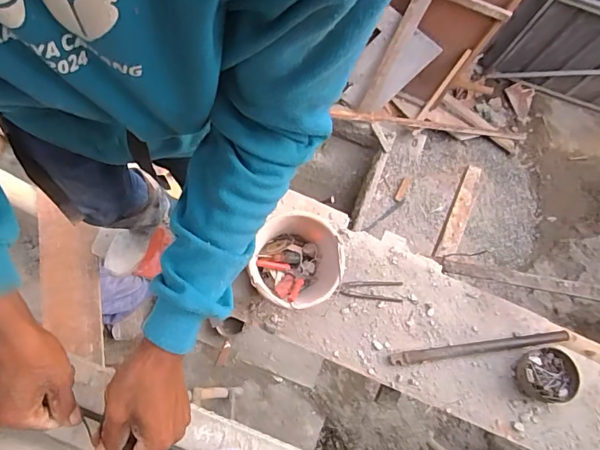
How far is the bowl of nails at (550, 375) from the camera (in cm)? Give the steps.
Endpoints: (513, 376), (580, 376)
True size ≈ 18.0 cm
Size in pixels = 580 − 513 = 67 px
Focal length ≈ 460 px
Depth = focal length × true size ÷ size in pixels = 460 × 18.0 ÷ 67 = 123.6 cm
